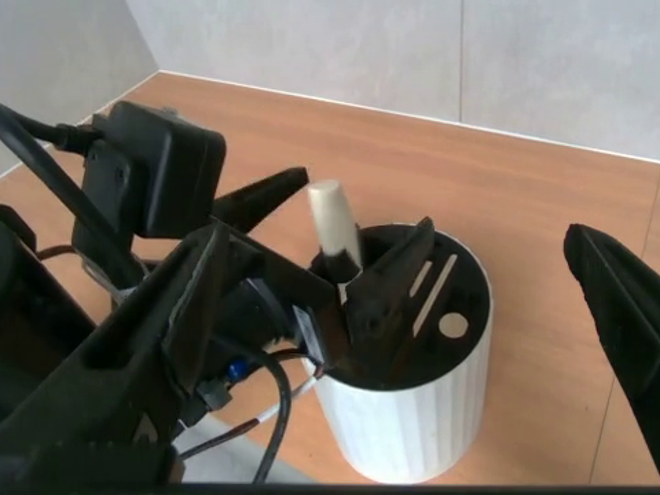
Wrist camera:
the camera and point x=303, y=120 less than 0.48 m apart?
no
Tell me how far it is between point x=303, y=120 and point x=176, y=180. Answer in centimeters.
75.2
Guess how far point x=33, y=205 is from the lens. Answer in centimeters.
91.5
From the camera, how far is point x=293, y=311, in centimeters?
24.1
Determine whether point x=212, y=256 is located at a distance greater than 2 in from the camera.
yes
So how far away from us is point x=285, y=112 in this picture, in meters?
0.966
